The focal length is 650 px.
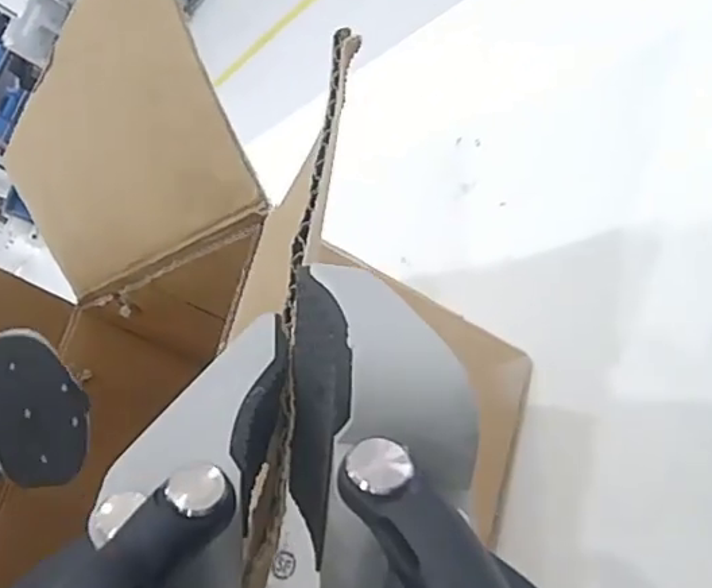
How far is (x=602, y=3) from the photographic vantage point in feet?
1.300

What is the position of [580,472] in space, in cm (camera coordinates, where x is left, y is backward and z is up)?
(-9.3, -27.9, -7.6)

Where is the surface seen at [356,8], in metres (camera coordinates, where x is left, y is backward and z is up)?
(0.016, -2.383, 1.030)

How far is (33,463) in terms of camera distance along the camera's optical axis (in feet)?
0.710

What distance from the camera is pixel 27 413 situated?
0.705 ft

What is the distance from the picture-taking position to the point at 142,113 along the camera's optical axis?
267 millimetres

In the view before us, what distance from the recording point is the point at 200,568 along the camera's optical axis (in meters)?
0.076

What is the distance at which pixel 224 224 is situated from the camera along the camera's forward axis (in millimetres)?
256

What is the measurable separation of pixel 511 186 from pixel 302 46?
249.8cm

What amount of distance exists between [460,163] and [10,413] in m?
0.321

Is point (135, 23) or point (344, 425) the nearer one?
point (344, 425)

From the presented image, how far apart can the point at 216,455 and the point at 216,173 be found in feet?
0.554

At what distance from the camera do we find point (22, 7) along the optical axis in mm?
5337

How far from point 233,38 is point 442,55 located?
3.455 m

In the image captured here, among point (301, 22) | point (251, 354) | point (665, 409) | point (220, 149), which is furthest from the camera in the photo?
point (301, 22)

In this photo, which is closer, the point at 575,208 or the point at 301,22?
the point at 575,208

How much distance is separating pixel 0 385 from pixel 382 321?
17.4 centimetres

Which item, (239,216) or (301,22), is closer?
(239,216)

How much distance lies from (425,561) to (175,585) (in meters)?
0.029

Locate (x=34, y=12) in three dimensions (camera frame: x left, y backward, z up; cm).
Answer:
(262.8, -505.3, 227.8)

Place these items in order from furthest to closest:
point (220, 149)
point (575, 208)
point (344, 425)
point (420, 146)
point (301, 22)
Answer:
point (301, 22), point (420, 146), point (575, 208), point (220, 149), point (344, 425)

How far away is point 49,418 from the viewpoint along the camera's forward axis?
0.216 meters

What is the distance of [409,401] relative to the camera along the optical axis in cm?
9.1
